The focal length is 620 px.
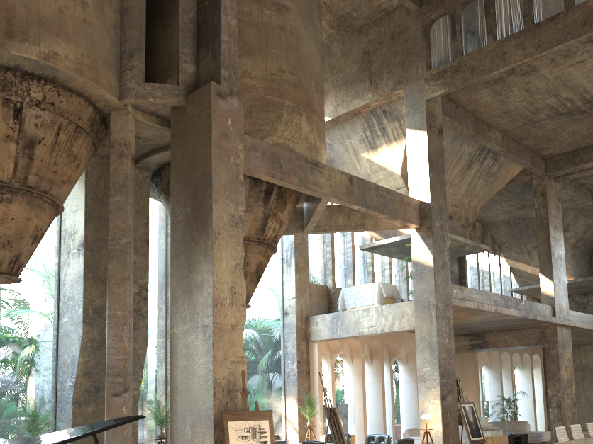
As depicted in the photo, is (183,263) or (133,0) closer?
(183,263)

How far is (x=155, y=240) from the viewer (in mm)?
51077

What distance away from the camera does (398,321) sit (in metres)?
15.3

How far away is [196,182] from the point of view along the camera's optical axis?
9741mm

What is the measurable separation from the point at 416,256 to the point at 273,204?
411 cm

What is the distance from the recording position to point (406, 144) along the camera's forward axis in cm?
1575

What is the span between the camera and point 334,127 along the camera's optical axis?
18.3 meters

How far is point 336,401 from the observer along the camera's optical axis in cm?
5957

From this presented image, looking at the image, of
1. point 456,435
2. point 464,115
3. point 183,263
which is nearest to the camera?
point 183,263

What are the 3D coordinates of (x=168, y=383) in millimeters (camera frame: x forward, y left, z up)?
(14474, 3044, -3808)

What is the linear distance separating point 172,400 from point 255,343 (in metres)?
49.6

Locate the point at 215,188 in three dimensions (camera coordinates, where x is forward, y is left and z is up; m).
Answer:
(9.47, 1.20, 0.49)

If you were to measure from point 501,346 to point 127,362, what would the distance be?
14773 millimetres

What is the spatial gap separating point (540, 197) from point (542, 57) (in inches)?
269

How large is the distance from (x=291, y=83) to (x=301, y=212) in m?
3.60

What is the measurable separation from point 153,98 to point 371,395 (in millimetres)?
12487

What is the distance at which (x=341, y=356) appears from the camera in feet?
184

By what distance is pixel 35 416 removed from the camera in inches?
416

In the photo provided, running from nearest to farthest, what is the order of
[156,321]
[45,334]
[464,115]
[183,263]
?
[183,263], [464,115], [45,334], [156,321]

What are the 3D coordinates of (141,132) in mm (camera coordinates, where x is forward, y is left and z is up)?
(11524, 2736, 1546)

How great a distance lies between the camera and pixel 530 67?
15.4 meters

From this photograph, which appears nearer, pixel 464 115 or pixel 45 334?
pixel 464 115
